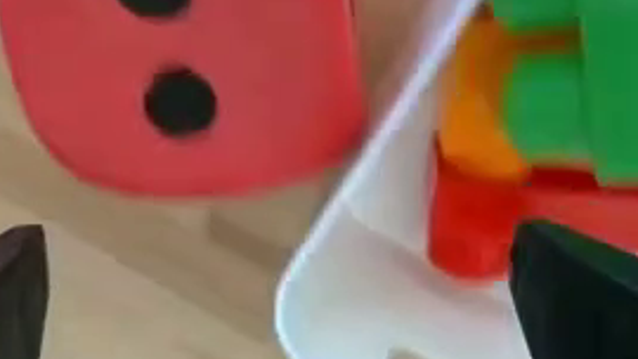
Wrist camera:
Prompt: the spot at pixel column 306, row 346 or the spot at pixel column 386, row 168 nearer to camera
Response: The spot at pixel column 306, row 346

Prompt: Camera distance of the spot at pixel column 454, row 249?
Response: About 23 centimeters

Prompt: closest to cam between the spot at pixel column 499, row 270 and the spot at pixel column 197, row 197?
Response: The spot at pixel column 197, row 197

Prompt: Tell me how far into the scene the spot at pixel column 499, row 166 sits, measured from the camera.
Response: About 22 centimeters

